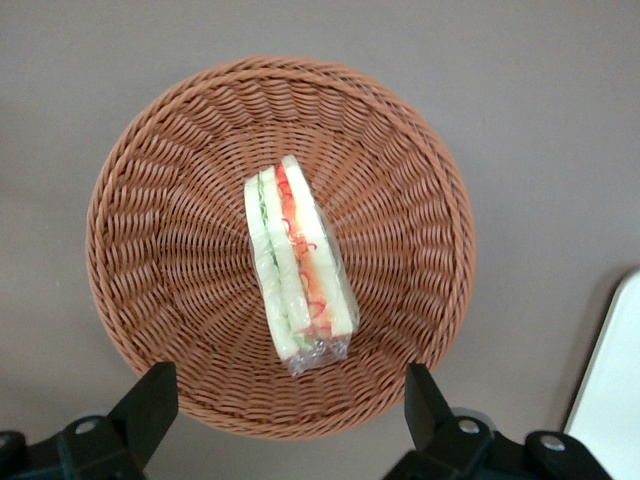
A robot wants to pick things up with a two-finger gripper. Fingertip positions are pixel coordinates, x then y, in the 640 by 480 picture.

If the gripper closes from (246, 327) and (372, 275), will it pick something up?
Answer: Yes

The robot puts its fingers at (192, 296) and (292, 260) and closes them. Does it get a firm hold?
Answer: No

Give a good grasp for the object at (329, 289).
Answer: [[250, 302], [352, 260]]

